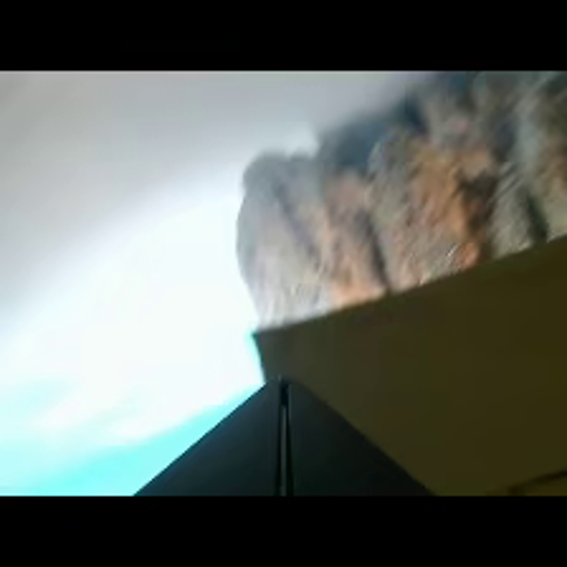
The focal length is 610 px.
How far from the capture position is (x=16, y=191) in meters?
0.642

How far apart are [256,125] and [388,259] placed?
0.194 meters

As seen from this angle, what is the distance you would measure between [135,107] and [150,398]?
0.310m

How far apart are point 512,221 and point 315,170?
0.178 metres

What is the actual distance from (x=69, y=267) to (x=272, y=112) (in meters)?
0.249

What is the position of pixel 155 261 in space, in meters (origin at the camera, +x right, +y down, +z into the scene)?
(-0.102, -0.029, 0.571)

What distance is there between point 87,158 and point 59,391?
0.243 metres

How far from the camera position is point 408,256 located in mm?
512

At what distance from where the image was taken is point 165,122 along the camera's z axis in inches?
24.56

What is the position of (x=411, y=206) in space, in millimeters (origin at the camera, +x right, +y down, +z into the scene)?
(127, -75, 527)

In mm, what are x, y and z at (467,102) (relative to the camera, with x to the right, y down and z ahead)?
(182, -172, 546)

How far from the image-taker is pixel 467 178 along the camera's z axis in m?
0.521

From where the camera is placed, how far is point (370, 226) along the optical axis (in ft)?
1.743

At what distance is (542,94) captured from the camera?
527mm

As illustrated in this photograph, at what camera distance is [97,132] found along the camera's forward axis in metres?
0.642

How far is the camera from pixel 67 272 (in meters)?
0.591

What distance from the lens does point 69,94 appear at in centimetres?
67.2

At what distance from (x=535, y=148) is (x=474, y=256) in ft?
0.362
